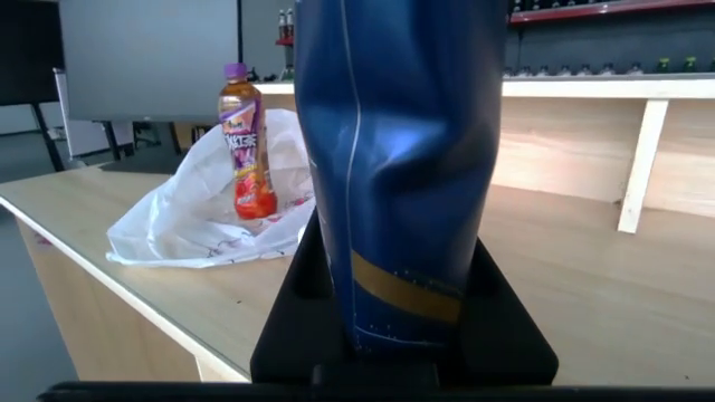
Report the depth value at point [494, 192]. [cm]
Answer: ~58 centimetres
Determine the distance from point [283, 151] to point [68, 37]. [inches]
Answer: ~30 inches
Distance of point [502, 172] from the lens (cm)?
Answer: ~60 centimetres
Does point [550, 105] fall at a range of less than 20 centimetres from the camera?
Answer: No
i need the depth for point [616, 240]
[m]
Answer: ~0.41 metres
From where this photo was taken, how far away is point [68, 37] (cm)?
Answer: ~92 centimetres
